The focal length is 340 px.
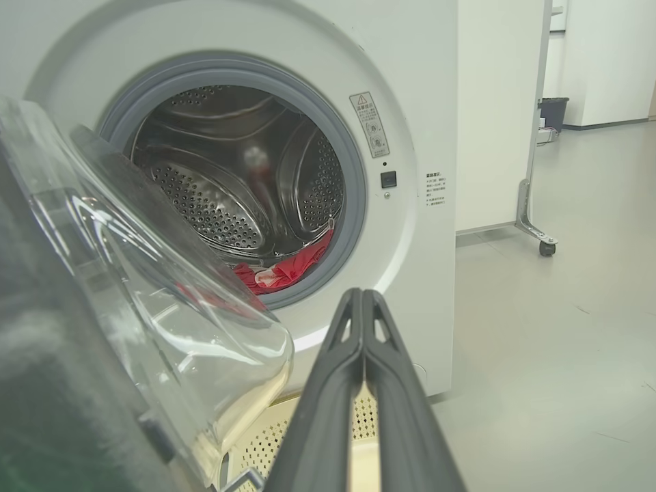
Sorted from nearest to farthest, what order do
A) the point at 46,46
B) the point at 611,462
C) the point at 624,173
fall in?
the point at 46,46 → the point at 611,462 → the point at 624,173

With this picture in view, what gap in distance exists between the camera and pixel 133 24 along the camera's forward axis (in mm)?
340

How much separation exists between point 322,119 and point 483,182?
859 millimetres

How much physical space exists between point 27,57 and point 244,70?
0.201m

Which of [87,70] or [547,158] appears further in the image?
[547,158]

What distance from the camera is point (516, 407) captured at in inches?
22.99

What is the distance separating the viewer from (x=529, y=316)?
2.611 feet

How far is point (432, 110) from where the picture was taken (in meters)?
0.402

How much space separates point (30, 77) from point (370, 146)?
35.5 centimetres

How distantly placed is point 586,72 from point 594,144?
63.4 centimetres

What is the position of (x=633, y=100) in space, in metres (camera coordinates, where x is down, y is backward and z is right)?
(-1.209, -2.505, 2.513)

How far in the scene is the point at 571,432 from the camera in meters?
0.521

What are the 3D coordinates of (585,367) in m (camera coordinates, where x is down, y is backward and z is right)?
(0.254, -0.632, 0.539)

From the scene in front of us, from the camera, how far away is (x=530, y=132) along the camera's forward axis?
1.033 meters

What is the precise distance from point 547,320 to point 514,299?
0.347ft

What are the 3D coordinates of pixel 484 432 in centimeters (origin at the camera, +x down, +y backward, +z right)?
(33.2, -55.5, 27.9)

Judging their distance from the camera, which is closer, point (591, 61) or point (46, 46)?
point (46, 46)

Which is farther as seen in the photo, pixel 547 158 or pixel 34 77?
pixel 547 158

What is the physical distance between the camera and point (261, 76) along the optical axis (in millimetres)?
375

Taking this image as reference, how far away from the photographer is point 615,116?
8.370 ft

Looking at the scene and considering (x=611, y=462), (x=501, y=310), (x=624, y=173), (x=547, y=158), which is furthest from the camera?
(x=547, y=158)

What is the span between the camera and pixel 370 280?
1.632ft

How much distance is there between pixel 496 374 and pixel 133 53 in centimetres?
78.0
